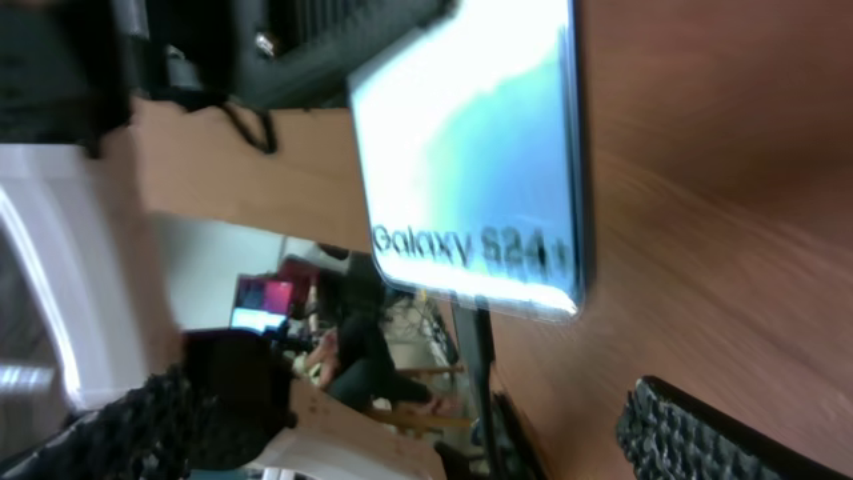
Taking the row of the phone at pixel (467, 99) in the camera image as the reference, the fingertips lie below it.
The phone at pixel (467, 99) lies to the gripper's right.
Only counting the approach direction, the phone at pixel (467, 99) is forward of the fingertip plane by 4 cm.
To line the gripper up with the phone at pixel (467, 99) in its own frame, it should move 1 cm to the right and 6 cm up.
